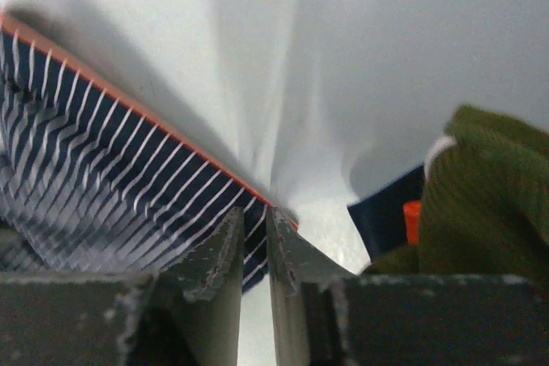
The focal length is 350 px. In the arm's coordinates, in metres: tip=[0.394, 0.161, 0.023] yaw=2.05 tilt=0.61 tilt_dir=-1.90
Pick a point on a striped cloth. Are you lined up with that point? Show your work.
Striped cloth: pixel (112, 197)
Where the gripper would land, going straight down: (263, 205)
Error right in the picture ≈ -0.085 m
Error up in the picture ≈ -0.011 m, ignoring height (the point only appears above the landing spot because of the viewpoint)
Picture right, in the arm's axes = (cos(yaw), sin(yaw)) = (cos(2.05), sin(2.05)) = (-0.461, 0.887)
Picture up, in the arm's axes = (-sin(yaw), cos(yaw)) = (-0.887, -0.461)
Move = error right × picture right + error up × picture up = -0.085 × (-0.461, 0.887) + (-0.011) × (-0.887, -0.461) = (0.049, -0.070) m
Target = tip + move = (0.394, 0.161) + (0.049, -0.070) = (0.443, 0.091) m
Distance to move = √(0.049² + (-0.070)²) = 0.085 m
Lined up (within 0.02 m)? 0.085 ≥ 0.02, so no
